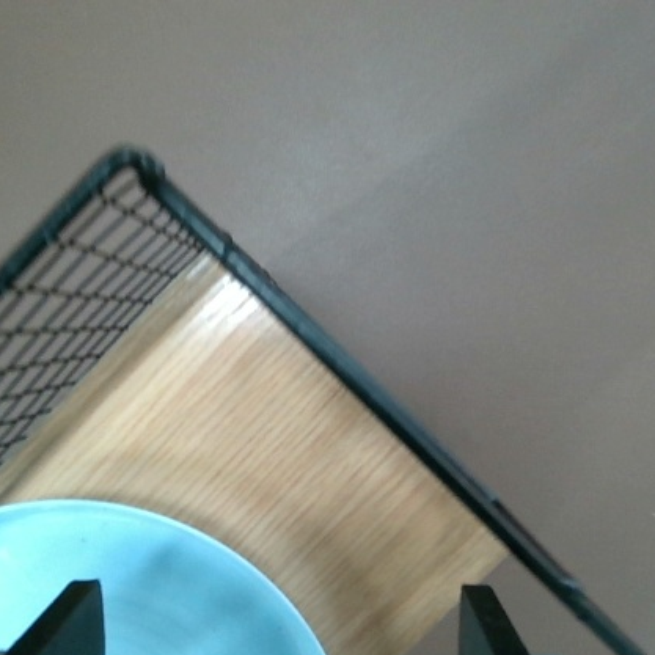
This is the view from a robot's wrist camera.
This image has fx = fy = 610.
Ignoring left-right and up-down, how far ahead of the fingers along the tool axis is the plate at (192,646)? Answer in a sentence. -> For the fingertips to be even with the plate at (192,646), the arm must advance 4.9 cm.
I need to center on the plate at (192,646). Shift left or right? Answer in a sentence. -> Measured against the claw, the plate at (192,646) lies left.
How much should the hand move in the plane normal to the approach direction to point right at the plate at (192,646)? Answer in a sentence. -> To center the plate at (192,646) on the tool axis, the gripper moves 3.7 cm to the left and 4.2 cm down.
